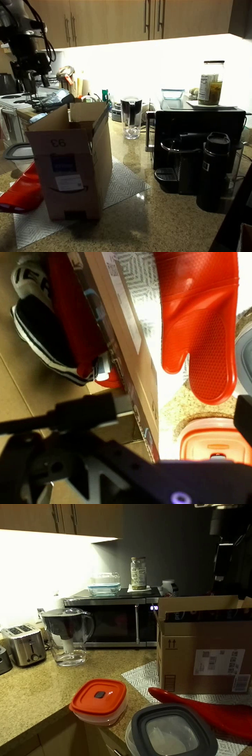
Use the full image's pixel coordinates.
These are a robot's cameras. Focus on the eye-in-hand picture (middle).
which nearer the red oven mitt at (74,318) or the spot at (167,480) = spot at (167,480)
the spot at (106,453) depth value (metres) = 0.092
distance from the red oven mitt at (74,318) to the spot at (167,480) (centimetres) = 31.9
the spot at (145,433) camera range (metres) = 0.280
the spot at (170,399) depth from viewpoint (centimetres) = 60.5
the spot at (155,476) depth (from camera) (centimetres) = 7.8
